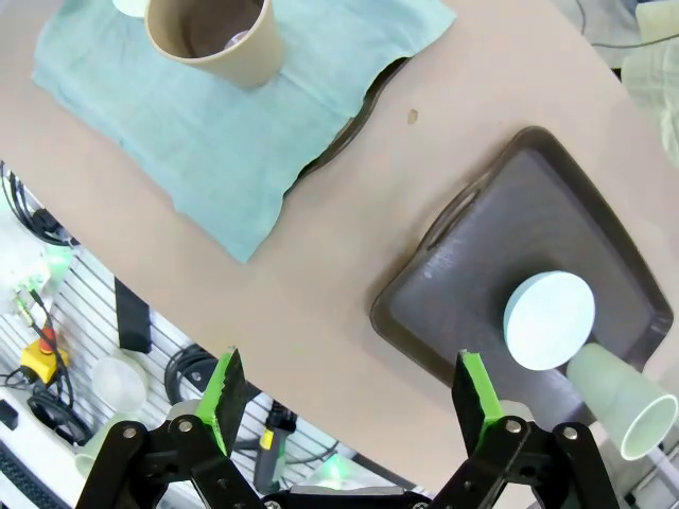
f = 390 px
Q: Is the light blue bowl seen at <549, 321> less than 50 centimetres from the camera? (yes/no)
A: Yes.
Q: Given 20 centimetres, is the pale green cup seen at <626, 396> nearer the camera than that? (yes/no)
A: No.
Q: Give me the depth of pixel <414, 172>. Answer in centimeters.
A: About 38.8 centimetres.
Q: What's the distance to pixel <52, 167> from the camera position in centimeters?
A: About 37.7 centimetres.
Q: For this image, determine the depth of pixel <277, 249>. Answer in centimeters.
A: About 40.7 centimetres.
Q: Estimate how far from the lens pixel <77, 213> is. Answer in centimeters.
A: About 39.2 centimetres.
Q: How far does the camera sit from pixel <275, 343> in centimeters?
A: About 43.4 centimetres.
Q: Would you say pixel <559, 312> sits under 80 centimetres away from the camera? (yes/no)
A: Yes.
